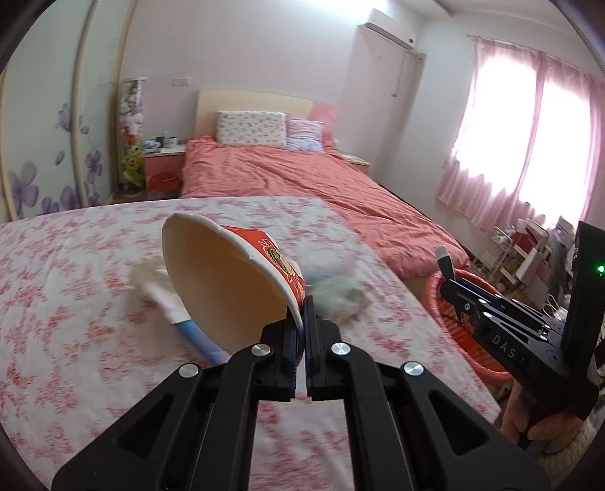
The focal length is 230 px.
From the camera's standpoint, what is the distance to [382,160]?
3112 mm

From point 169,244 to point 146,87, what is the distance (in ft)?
8.158

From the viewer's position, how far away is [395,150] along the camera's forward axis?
9.734 ft

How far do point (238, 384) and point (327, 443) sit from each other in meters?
0.158

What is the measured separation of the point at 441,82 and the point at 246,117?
248.8cm

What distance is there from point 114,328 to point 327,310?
24.7 centimetres

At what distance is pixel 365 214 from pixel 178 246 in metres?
1.229

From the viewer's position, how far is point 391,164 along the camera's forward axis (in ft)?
10.073

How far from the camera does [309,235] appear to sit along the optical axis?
0.420m

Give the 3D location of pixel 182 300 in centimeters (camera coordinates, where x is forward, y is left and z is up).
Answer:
(13.1, 7.5, -3.4)

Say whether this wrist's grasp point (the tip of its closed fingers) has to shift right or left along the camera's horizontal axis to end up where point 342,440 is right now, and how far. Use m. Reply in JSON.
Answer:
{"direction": "right", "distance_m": 0.036}

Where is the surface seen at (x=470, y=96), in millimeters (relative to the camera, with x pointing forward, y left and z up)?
(1696, -1930, 1703)

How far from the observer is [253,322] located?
0.130 metres

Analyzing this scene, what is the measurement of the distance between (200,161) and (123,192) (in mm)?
1161

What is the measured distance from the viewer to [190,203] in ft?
1.444

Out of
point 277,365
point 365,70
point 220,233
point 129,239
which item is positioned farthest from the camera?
point 365,70

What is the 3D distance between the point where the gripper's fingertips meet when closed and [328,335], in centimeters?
4.2

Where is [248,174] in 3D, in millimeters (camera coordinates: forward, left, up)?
(1389, 332, 452)

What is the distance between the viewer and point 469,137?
1.909m

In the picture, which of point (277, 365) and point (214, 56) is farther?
point (214, 56)

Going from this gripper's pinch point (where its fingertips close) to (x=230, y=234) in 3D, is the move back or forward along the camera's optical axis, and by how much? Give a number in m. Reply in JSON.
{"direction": "back", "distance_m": 0.036}

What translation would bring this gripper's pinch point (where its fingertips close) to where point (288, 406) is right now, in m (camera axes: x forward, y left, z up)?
(0.041, 0.011, -0.107)

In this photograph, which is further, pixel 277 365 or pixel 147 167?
pixel 147 167

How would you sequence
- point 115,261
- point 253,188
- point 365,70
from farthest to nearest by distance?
point 365,70, point 253,188, point 115,261

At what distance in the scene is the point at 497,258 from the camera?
172.1cm

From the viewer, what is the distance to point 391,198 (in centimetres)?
159.3

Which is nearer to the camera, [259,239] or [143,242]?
[259,239]
